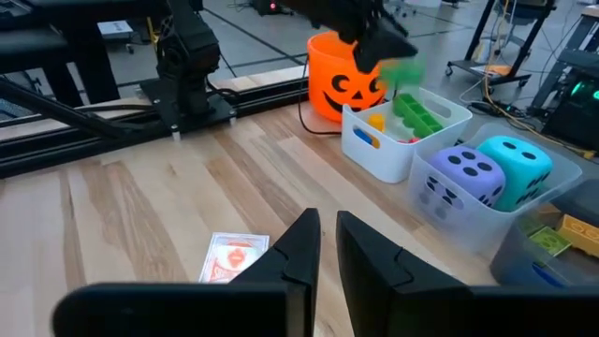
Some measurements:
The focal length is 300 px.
Tell me the distance from the viewpoint to the spot at <197, 172>. Round it.
Answer:
0.47 metres.
Between the spot at <502, 171> and the spot at <459, 90>, which is further from where the shot was taken?
Answer:
The spot at <459, 90>.
Is the spot at <475, 256> nearer to the camera than the spot at <230, 32>, or the other way round?
Answer:
The spot at <475, 256>.
